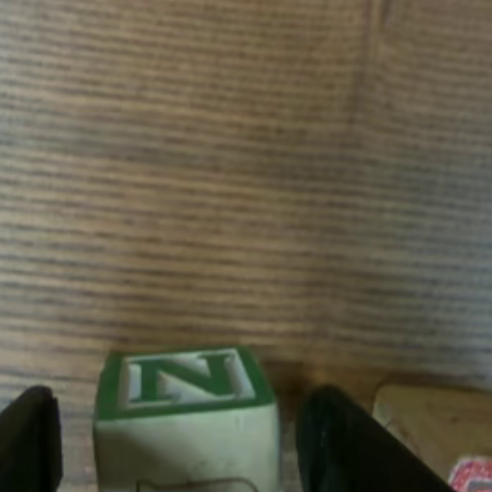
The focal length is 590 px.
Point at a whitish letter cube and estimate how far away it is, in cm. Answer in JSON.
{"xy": [184, 414], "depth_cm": 9.1}
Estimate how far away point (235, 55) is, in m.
0.12
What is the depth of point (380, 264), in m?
0.12
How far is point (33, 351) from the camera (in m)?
0.12
